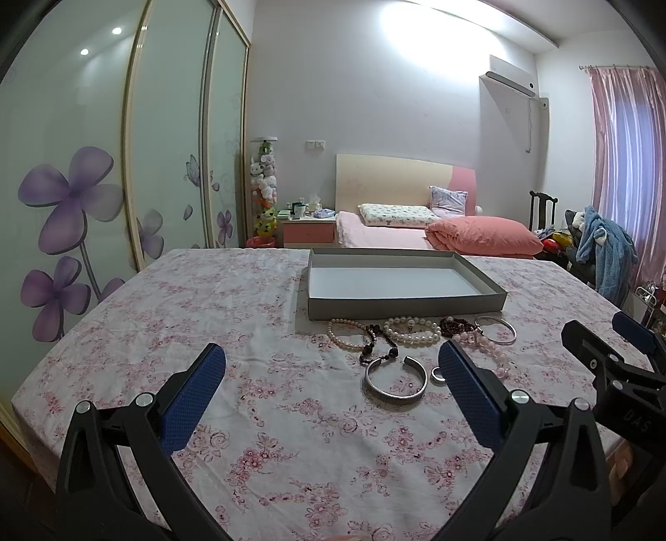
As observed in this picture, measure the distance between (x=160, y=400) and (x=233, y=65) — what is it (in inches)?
94.84

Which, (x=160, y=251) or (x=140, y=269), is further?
(x=160, y=251)

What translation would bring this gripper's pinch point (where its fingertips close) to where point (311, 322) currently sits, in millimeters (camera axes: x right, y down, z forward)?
(-27, 35, 212)

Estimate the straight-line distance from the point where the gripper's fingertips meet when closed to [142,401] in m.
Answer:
0.10

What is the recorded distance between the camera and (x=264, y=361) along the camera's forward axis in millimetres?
267

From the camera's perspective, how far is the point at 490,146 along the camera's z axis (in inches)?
87.42

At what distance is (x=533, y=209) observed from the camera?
2.07 meters

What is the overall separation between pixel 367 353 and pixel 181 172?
141.4cm

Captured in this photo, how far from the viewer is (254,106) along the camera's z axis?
2001mm

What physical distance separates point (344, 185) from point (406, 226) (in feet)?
2.34

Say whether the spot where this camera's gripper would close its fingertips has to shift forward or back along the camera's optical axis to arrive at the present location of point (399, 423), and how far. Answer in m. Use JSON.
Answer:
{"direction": "forward", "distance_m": 0.065}

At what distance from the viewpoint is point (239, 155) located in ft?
6.88

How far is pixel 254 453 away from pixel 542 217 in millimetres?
3111

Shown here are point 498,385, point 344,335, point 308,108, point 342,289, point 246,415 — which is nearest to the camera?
point 498,385

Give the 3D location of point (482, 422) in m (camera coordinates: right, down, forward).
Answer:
(0.050, 0.050, 0.063)

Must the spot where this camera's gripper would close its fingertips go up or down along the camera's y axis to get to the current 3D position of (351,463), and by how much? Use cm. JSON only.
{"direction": "down", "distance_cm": 11.7}

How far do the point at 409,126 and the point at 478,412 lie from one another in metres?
2.63

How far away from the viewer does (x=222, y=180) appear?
1764 mm

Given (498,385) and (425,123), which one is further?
(425,123)

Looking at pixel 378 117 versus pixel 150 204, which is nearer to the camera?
pixel 150 204

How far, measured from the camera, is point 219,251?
0.59 m

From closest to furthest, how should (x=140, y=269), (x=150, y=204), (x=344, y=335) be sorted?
(x=344, y=335), (x=140, y=269), (x=150, y=204)

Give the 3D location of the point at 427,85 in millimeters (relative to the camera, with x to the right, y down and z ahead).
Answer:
(963, -1869, 1971)

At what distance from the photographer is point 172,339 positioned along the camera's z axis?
279 mm

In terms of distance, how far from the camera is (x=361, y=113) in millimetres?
2095

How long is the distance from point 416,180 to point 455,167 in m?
0.47

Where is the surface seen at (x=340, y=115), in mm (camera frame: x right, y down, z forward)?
(77, -1452, 2092)
